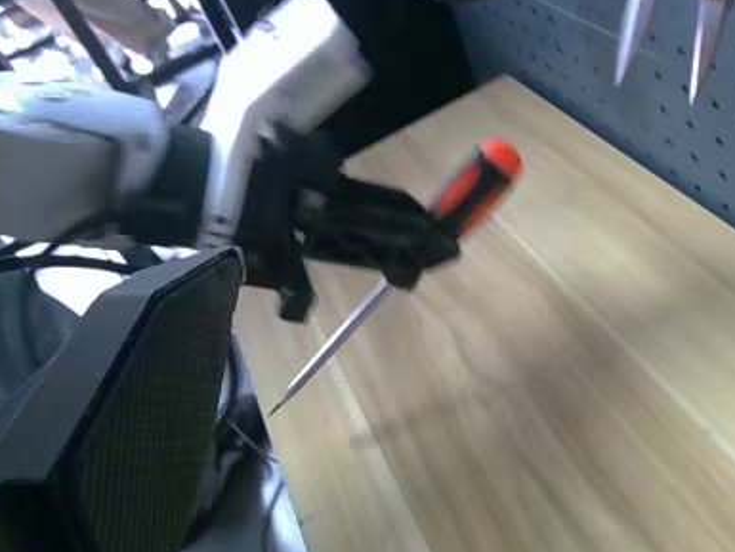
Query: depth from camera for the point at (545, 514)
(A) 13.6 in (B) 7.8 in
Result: A
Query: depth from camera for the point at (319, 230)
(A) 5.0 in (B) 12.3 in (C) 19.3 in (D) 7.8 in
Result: B
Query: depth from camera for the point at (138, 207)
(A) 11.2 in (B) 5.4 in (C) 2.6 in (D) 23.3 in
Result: A
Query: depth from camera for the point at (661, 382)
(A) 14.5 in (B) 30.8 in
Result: A
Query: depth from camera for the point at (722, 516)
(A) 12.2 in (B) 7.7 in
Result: A
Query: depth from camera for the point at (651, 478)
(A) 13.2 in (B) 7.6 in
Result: A
